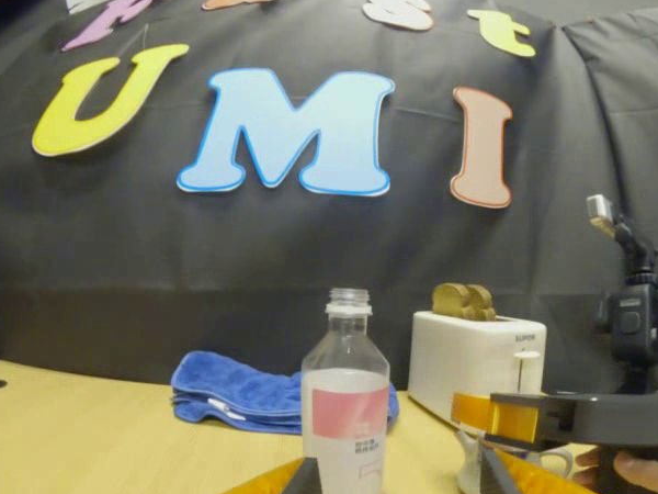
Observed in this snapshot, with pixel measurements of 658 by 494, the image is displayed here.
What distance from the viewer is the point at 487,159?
2.150 feet

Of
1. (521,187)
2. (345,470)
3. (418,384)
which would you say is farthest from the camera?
(521,187)

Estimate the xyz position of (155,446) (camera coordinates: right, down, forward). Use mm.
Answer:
(-229, 254, 326)

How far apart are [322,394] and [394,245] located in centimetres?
43.9

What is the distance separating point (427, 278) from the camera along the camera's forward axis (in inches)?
23.90

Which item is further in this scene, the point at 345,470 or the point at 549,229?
the point at 549,229

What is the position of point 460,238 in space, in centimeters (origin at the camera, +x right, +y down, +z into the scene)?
(24.1, -2.3, 62.2)

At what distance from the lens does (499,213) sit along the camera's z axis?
0.634 meters

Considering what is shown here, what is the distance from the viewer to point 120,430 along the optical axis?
350 millimetres

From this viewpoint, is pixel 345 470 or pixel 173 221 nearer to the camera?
pixel 345 470

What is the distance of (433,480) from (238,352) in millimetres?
407

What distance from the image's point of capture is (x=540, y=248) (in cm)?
62.5

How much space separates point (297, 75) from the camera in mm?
676

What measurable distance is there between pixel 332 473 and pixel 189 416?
319 millimetres

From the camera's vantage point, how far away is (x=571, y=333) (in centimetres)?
59.3

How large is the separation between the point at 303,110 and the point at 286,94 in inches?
2.38

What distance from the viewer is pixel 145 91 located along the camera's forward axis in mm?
647
